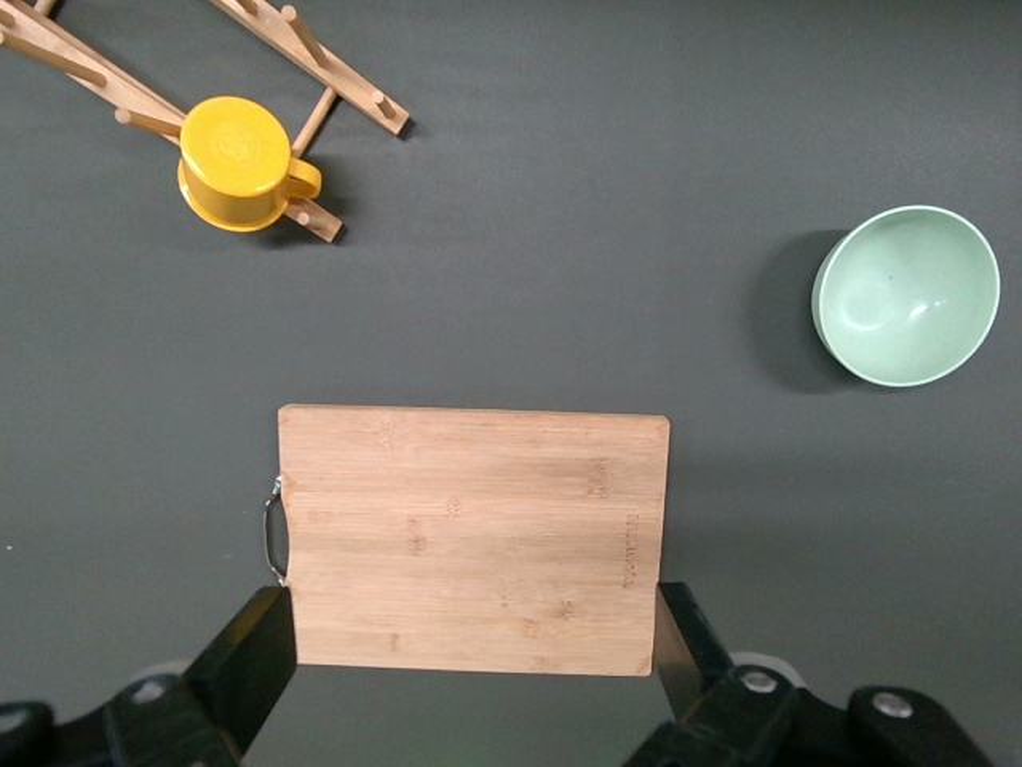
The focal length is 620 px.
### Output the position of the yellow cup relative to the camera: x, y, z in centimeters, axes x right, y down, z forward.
[-17.9, -14.0, 40.0]

